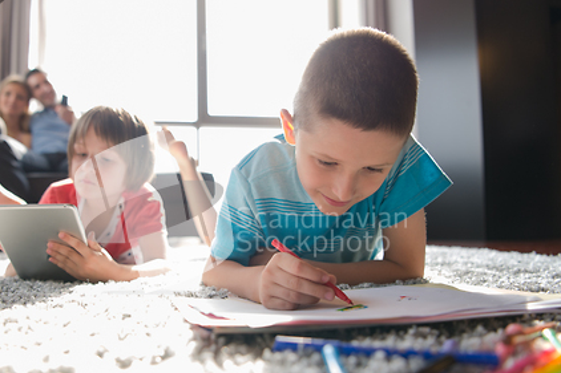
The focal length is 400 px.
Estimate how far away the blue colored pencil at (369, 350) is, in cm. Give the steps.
Edges: (273, 343), (499, 359)
True size parallel to the image plane: about 16.7 cm
Apparent size = sqrt((499 - 273)^2 + (359 - 343)^2) = 227 px
Depth = focal length * true size / apparent size = 400 * 16.7 / 227 = 29.4 cm
